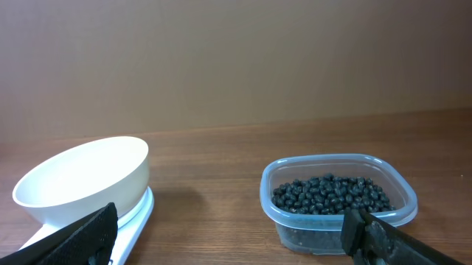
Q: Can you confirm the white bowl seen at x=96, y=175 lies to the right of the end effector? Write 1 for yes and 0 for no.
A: 0
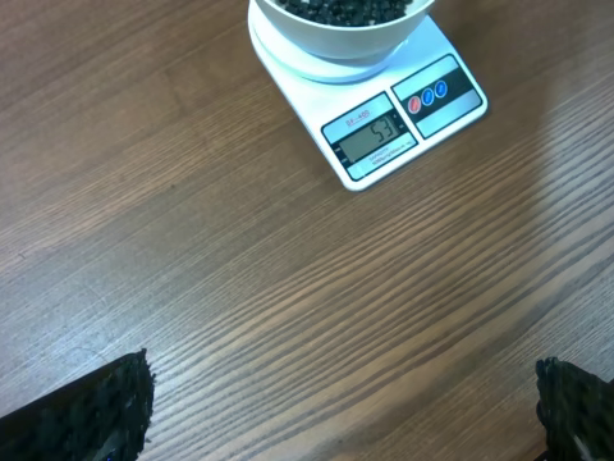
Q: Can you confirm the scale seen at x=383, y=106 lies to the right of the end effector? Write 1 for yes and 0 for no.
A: 1
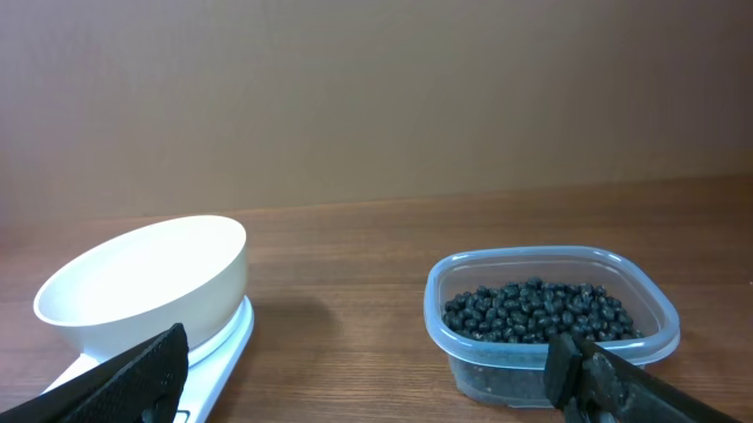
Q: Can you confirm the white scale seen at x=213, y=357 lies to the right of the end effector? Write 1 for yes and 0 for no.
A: 0
